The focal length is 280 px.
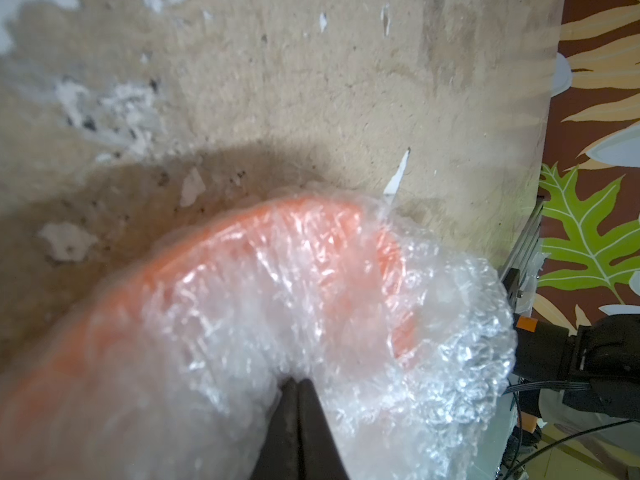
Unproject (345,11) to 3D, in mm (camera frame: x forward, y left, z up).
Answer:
(91, -8, 69)

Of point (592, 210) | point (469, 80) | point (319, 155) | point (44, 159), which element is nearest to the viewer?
point (44, 159)

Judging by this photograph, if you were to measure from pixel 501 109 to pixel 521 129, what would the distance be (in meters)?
0.084

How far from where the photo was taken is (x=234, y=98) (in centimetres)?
6.8

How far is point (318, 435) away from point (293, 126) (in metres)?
0.079

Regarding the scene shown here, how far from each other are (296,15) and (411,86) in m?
0.070

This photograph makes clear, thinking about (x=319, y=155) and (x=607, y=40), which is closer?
(x=319, y=155)

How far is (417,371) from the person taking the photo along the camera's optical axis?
0.126m

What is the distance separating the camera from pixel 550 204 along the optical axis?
51.1 cm

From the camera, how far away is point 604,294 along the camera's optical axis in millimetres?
515

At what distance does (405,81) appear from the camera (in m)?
0.125

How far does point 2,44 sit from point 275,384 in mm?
90

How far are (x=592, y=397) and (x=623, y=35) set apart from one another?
42.1 centimetres

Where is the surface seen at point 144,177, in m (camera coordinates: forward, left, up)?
(0.057, 0.038, 0.013)

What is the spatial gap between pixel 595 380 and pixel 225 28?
1.264 feet

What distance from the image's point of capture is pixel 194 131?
0.063 metres

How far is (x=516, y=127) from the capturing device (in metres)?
0.289

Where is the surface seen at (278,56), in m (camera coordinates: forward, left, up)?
(0.075, 0.012, 0.047)

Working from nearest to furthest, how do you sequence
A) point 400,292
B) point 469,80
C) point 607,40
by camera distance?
point 400,292 < point 469,80 < point 607,40

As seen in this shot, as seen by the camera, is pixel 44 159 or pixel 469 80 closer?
pixel 44 159

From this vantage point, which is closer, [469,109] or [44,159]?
[44,159]

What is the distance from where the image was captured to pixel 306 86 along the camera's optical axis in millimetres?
84

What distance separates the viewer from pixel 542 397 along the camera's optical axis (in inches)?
13.49
